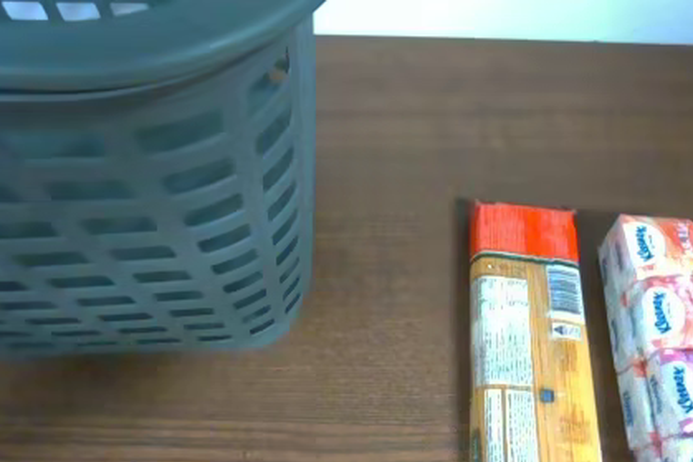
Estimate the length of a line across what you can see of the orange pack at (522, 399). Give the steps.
Physical span ≈ 8.1 cm
Opposite edges: (472, 399), (594, 399)
Span in the image = 594 − 472 = 122 px
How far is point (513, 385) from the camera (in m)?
0.35
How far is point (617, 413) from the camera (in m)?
0.38
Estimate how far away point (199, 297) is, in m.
0.27
